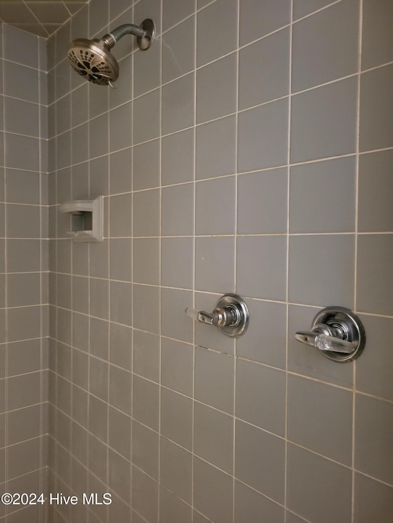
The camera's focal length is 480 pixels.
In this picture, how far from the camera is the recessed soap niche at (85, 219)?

Roughly 1.227 m.

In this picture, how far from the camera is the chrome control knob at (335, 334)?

Roughly 0.687 m.

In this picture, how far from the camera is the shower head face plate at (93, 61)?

Roughly 0.930 m.

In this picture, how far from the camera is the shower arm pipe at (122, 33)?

Roughly 0.935 m.

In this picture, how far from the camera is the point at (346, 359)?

Roughly 0.699 m.

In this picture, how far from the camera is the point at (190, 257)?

Roughly 0.919 m.

